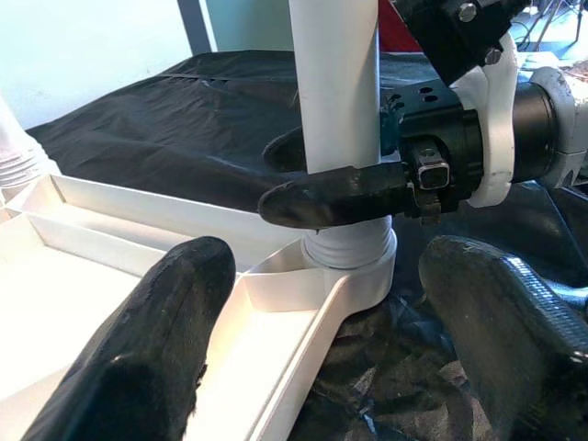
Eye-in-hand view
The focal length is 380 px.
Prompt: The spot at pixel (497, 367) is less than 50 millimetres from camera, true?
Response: No.

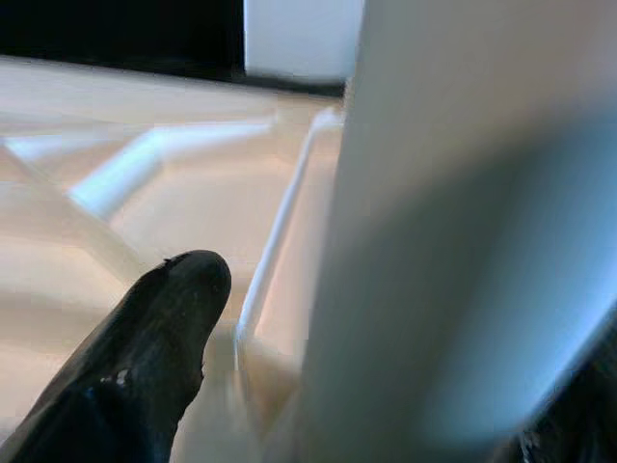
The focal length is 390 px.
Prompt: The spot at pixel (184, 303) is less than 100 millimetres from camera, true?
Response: Yes.

